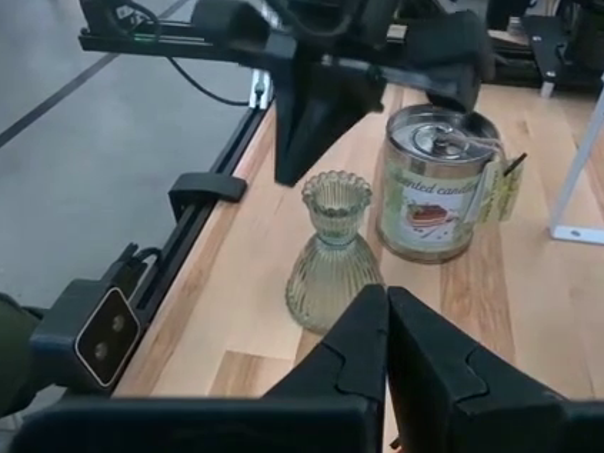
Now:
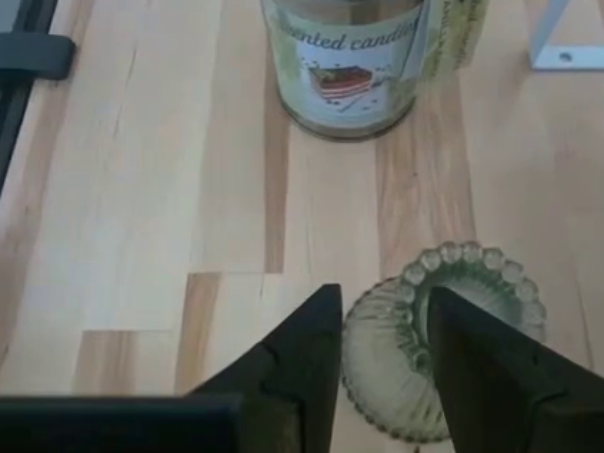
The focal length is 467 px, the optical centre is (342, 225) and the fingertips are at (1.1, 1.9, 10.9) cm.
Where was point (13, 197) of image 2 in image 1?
[192, 265]
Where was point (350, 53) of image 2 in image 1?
[436, 196]
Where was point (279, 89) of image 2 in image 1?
[378, 225]
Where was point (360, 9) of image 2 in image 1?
[447, 170]
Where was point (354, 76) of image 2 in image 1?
[436, 212]
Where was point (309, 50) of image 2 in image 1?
[411, 192]
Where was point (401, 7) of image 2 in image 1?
[469, 173]
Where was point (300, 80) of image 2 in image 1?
[399, 213]
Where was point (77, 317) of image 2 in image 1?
[223, 341]
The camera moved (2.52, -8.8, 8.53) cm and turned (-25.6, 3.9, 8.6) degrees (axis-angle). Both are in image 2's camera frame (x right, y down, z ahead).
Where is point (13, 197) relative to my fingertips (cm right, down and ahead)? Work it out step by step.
Same point in image 1: (192, 265)
Lens distortion: small
Corrected for the turn = (192, 265) rotated by (25.6, -3.9, -8.6) degrees = (138, 75)
Shift in x = 138 - 13 = 125 px
Pixels from centre = 138 - 342 = -204 px
Depth = (focal length · move right - pixels from centre · move ahead) / shift = (467 · 2.52 - (-204) · 8.53) / 125 = (1176.84 - (-1740.12)) / 125 = 2916.96 / 125 = 23.3 cm
Right of the camera ≈ -16.6 cm
Down from the camera ≈ -1.4 cm
From the fingertips = (right, down, depth) - fingertips = (-16.6, -1.4, 23.3) - (1.1, 1.9, 10.9) = (-17.7, -3.3, 12.4) cm
Is that point where the fingertips would close? no
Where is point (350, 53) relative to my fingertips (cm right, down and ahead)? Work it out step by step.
Same point in image 1: (436, 196)
Lens distortion: small
Corrected for the turn = (436, 196) rotated by (25.6, -3.9, -8.6) degrees = (391, -47)
Shift in y = -47 - 53 = -100 px
Pixels from centre = -47 - 225 = -272 px
Depth = (focal length · move down - pixels from centre · move ahead) / shift = (467 · (-8.8) - (-272) · 8.53) / (-100) = (-4109.6 - (-2320.16)) / (-100) = -1789.44 / (-100) = 17.9 cm
Right of the camera = (x - centre x) · depth / focal length = (350 - 342) · 17.9 / 467 = 0.3 cm
Down from the camera = (y - centre y) · depth / focal length = (53 - 225) · 17.9 / 467 = -6.6 cm
From the fingertips = (right, down, depth) - fingertips = (0.3, -6.6, 17.9) - (1.1, 1.9, 10.9) = (-0.8, -8.5, 7.0) cm
Is that point where the fingertips would close? no
